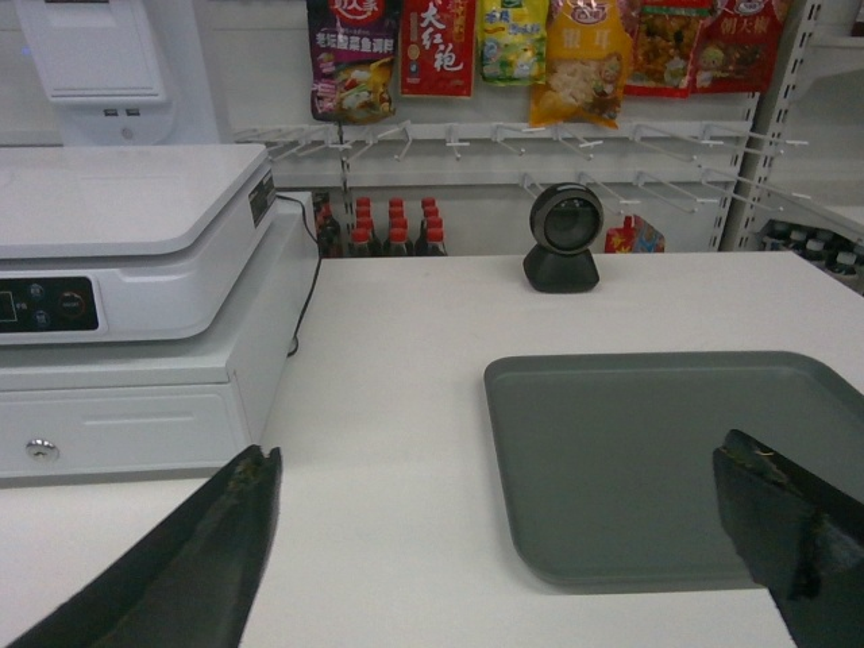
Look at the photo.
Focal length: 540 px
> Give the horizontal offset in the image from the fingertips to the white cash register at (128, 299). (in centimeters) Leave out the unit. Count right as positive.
-20.9
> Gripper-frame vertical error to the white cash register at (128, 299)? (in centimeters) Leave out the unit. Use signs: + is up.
-8.7
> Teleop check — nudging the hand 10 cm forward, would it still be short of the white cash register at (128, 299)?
yep
